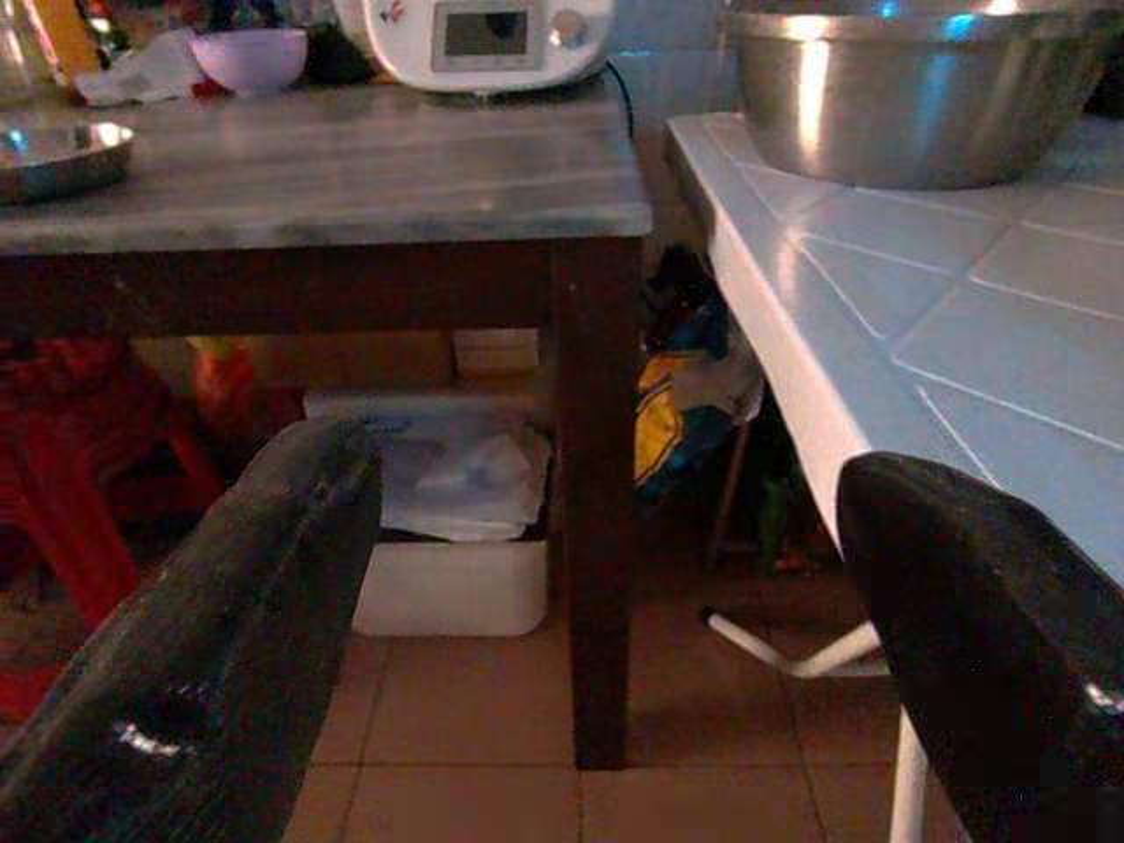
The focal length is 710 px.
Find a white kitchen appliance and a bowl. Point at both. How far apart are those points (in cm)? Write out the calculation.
White kitchen appliance: at (443, 44), depth ≈ 75.9 cm
Bowl: at (255, 62), depth ≈ 84.7 cm
Difference across the image ≈ 24.2 cm
Depth difference = 84.7 − 75.9 = 8.8 cm
Total distance = √(difference across the image² + depth difference²) = √(24.2² + 8.8²) = 25.8 cm
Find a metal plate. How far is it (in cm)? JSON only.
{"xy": [57, 162], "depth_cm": 49.2}
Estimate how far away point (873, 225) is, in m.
0.420
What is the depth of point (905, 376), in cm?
26.7
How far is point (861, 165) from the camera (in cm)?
47.7
